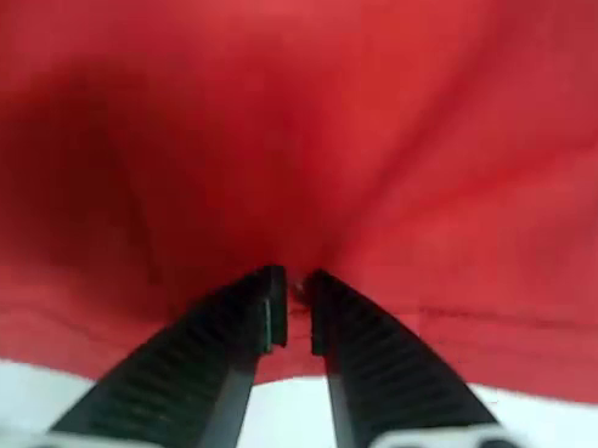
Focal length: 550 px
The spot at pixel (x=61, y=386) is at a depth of 22 centimetres.
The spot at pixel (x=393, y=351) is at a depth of 10 centimetres.
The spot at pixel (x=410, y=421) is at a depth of 9 centimetres.
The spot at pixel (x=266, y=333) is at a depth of 12 centimetres.
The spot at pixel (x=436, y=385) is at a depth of 9 centimetres.
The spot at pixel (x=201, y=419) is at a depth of 9 centimetres.
